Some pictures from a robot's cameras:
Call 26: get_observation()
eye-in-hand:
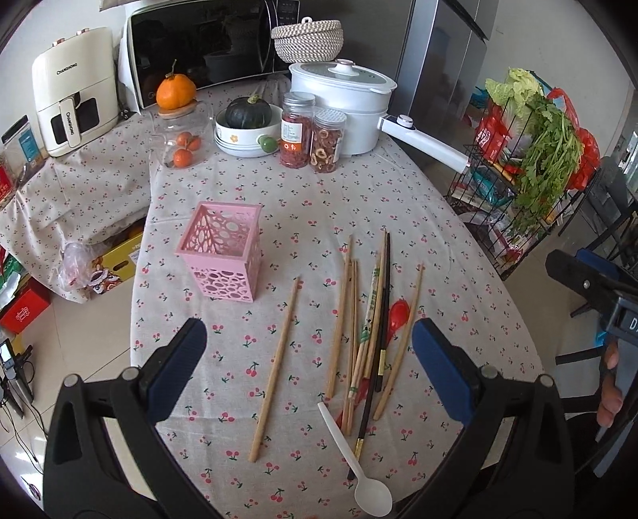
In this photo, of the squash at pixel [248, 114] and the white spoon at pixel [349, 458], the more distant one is the squash.
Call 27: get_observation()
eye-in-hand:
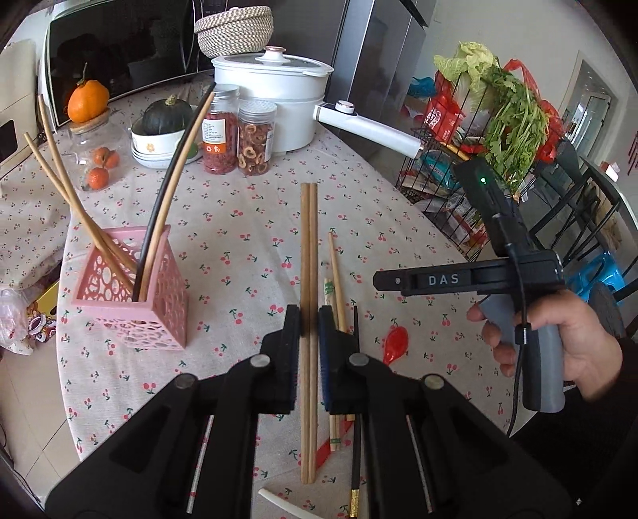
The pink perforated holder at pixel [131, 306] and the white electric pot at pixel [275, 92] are 14.3 inches apart.
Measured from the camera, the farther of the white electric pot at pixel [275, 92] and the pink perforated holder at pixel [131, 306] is the white electric pot.
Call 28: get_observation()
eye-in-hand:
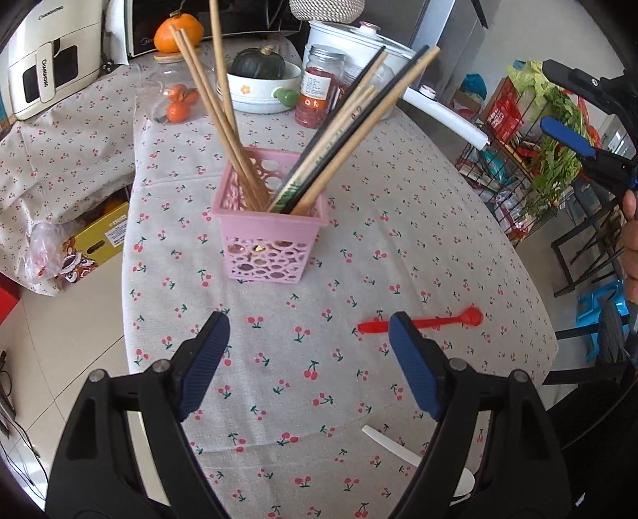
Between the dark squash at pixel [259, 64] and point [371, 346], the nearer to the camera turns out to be point [371, 346].
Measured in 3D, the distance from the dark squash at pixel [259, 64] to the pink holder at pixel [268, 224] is 13.7 inches.
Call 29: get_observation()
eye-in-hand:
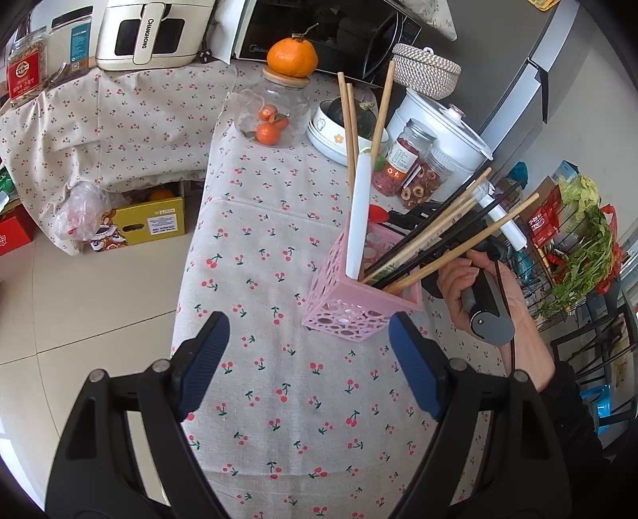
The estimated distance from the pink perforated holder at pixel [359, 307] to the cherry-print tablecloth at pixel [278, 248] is 5.0 inches.
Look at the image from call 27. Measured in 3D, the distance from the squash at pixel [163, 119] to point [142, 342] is 13.7 inches.
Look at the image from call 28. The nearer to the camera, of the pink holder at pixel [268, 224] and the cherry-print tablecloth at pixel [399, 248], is the pink holder.
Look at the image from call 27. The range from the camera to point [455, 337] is 10.1 inches.
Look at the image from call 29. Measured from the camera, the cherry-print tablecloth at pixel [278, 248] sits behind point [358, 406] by 3.1 inches.
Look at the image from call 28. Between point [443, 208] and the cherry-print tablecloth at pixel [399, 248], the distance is 5.7 inches.
